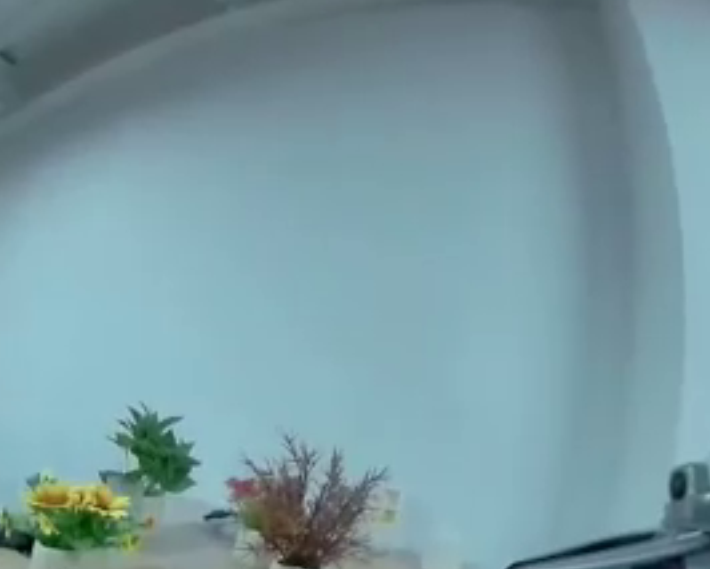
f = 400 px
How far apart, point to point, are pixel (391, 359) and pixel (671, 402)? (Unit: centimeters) about 70.3 cm
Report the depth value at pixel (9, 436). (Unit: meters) about 1.372 m
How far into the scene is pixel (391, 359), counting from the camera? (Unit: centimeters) about 105.9 cm
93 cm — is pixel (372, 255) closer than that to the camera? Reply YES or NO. NO
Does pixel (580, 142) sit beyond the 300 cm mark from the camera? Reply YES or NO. NO
